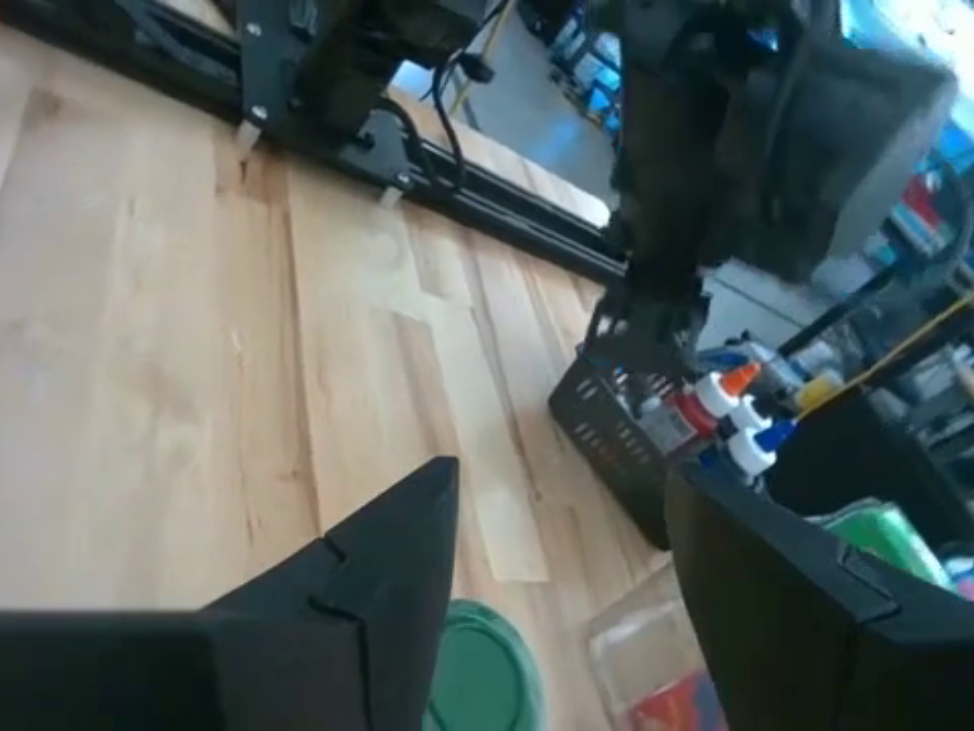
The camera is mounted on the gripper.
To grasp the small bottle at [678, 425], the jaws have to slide right.
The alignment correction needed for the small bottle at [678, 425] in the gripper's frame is 9.6 centimeters right and 13.1 centimeters down.
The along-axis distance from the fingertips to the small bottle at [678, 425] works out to 29.6 centimeters.
